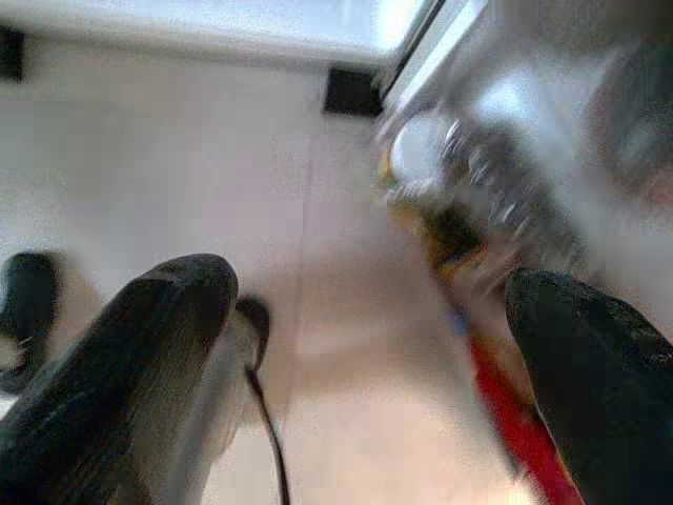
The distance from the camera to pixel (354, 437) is 66.8 centimetres.
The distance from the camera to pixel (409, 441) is 67.8 centimetres.
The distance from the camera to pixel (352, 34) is 56.5 centimetres.
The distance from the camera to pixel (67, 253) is 61.6 centimetres.
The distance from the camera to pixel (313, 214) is 64.7 centimetres.
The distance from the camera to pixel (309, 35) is 57.2 centimetres.
